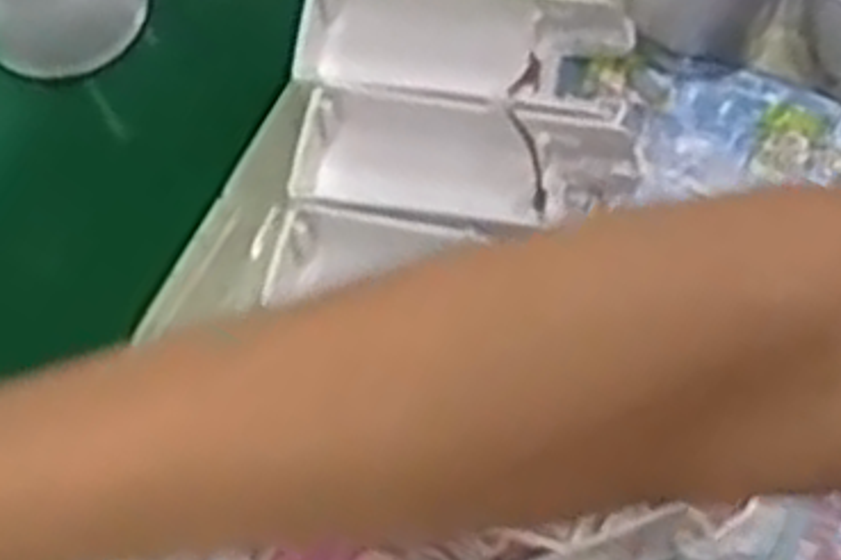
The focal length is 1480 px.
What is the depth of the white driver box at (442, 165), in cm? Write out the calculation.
Endpoints: (300, 127), (636, 174)
Physical span ~ 11.1 cm
Span in pixels = sqrt((636 - 300)**2 + (174 - 127)**2) = 339 px
Distance from the camera = focal length * physical span / span in pixels = 1480 * 11.1 / 339 = 48.5 cm
